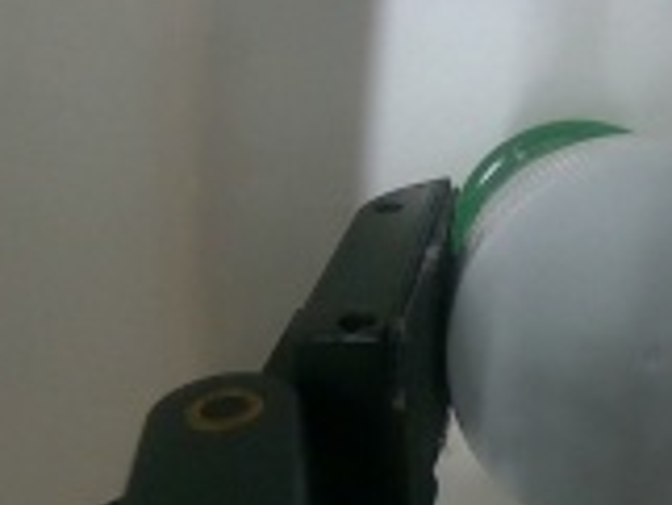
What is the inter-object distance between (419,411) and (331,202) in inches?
3.42

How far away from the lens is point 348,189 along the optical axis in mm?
164

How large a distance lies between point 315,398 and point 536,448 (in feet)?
0.09

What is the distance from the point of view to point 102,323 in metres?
0.18

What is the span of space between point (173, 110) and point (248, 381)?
9.7cm

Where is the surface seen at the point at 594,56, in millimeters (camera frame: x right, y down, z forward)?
(44, -33, 148)

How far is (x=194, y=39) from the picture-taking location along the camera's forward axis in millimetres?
161

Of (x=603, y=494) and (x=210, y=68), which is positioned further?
(x=210, y=68)

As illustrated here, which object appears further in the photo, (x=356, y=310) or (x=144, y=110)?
(x=144, y=110)

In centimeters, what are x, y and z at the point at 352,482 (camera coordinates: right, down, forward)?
(0.2, 1.9, 7.8)

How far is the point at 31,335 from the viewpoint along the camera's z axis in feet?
0.60

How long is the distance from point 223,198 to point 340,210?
0.068 feet

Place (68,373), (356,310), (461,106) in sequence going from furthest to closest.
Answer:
(68,373) > (461,106) > (356,310)

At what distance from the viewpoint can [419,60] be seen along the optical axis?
155 millimetres

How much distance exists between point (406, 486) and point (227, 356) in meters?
0.10

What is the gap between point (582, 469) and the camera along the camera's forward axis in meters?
0.09

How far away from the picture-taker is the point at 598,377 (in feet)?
0.28

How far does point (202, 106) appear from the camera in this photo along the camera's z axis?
16.5cm

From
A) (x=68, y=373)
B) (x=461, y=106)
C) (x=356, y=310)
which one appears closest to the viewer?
(x=356, y=310)

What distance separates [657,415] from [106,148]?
0.12m

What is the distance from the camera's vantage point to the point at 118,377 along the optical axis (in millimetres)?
184

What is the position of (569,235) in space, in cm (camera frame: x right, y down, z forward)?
(2.2, -0.2, 8.5)
